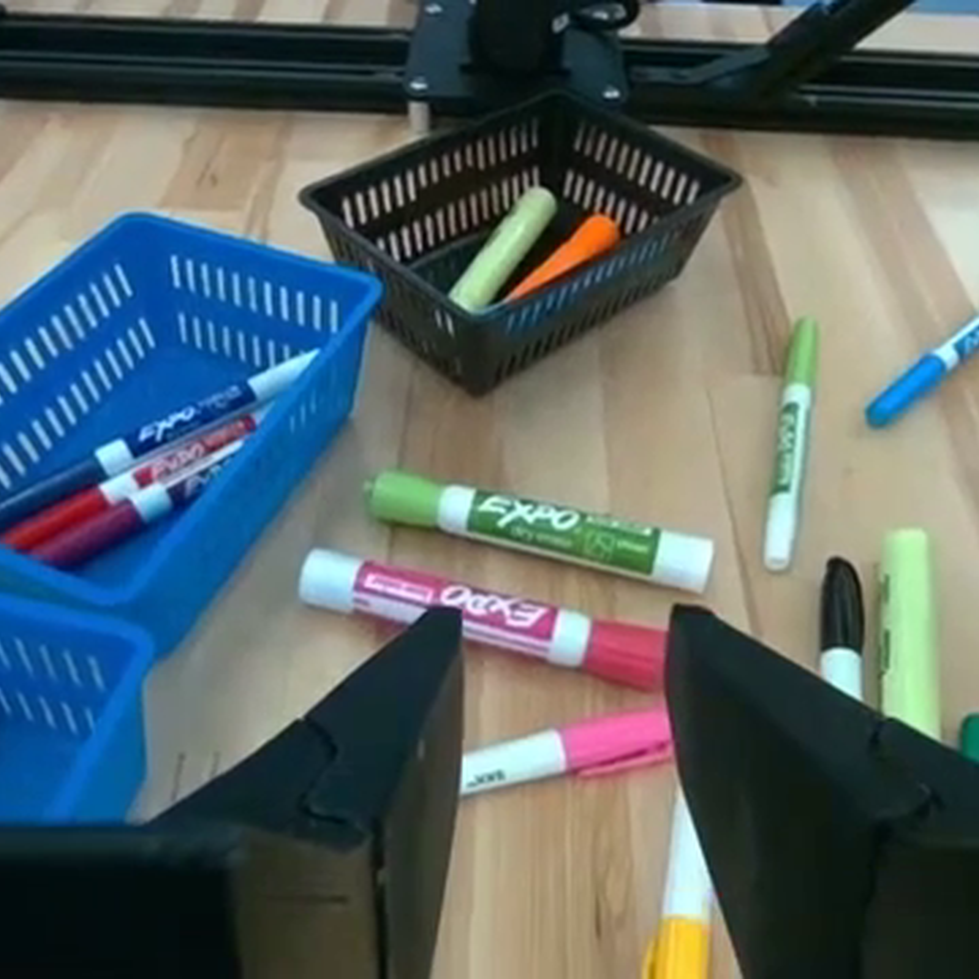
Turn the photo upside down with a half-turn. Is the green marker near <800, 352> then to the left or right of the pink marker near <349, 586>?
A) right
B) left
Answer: B
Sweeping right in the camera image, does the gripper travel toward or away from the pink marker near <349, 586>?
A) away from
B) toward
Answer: A
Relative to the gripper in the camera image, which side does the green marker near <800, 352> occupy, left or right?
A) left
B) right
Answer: B
